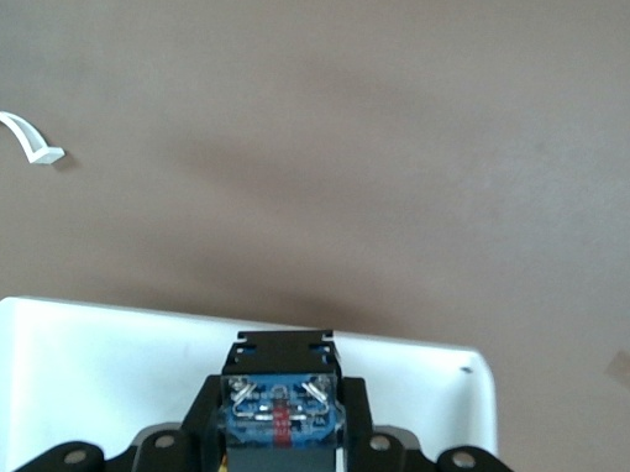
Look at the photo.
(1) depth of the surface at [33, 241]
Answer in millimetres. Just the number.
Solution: 510
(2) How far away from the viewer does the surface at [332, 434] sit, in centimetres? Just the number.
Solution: 13.8
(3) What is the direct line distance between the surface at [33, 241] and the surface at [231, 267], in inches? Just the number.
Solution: 8.9
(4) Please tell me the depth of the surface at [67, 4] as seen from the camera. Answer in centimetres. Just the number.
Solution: 49.4
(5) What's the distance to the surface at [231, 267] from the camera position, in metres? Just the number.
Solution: 0.463
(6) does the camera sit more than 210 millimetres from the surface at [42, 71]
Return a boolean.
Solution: true
